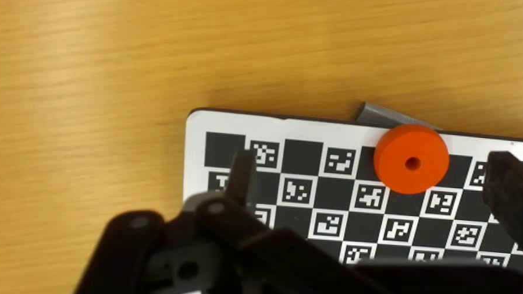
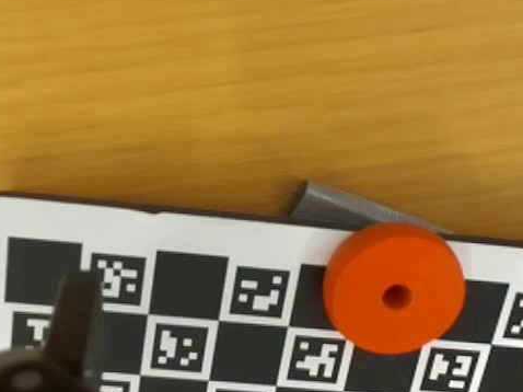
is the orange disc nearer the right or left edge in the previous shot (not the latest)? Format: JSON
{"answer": "right"}
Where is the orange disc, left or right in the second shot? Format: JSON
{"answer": "right"}
